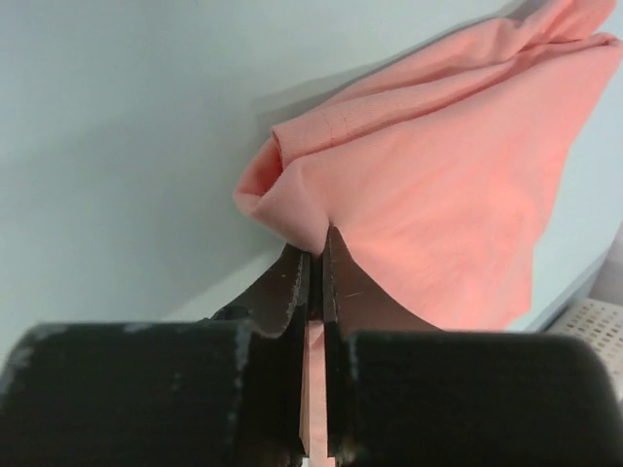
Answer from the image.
Query: which is nearer, the spot at (544, 207) or the spot at (485, 95)
Result: That's the spot at (485, 95).
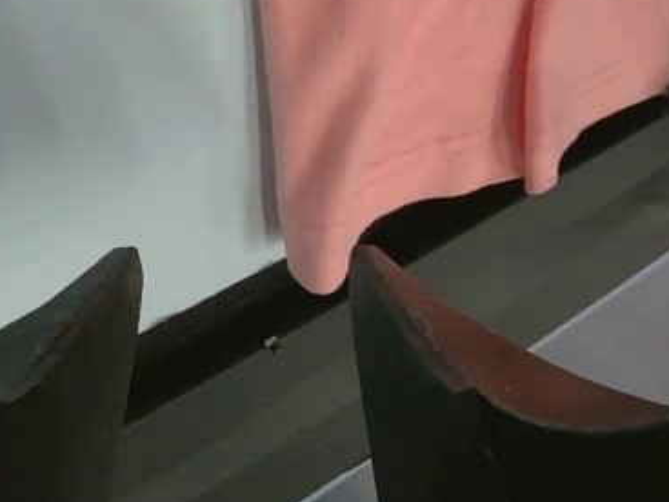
Query: which is nearer, the spot at (328, 22) or the spot at (626, 71)
Result: That's the spot at (328, 22).
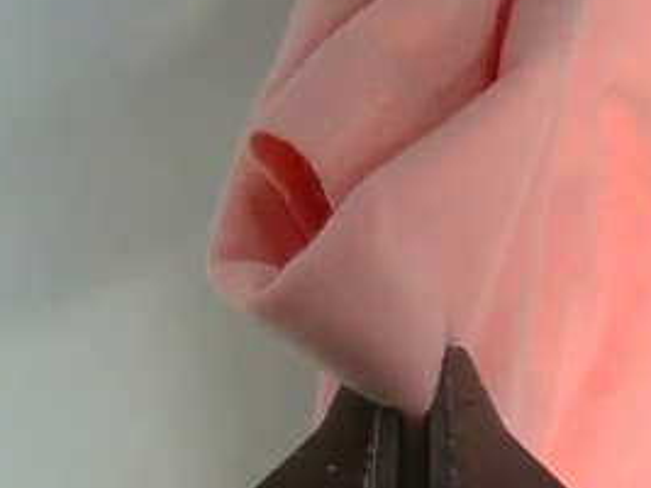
Query: which is nearer, the spot at (45, 64) or the spot at (605, 315)
Result: That's the spot at (45, 64).
